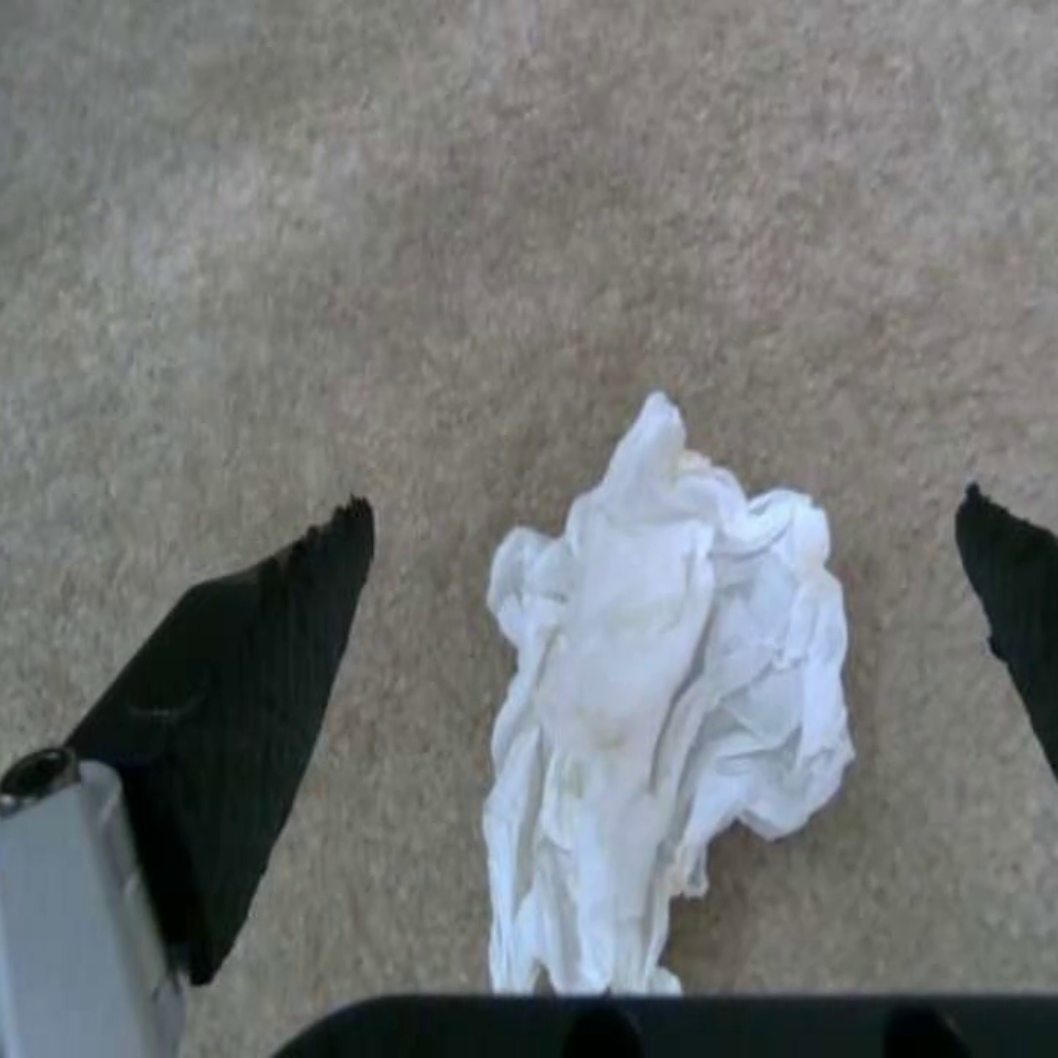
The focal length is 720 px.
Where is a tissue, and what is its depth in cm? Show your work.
Position in the image: (669, 661)
Opposite edges: (507, 692), (845, 695)
Span in the image = √((845 − 507)² + (695 − 692)²) = 338 px
True span ≈ 7.8 cm
Depth = focal length × true span / span in the image = 720 × 7.8 / 338 = 16.6 cm
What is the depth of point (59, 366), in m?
0.265
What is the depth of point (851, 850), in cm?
16.2
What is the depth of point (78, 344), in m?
0.267
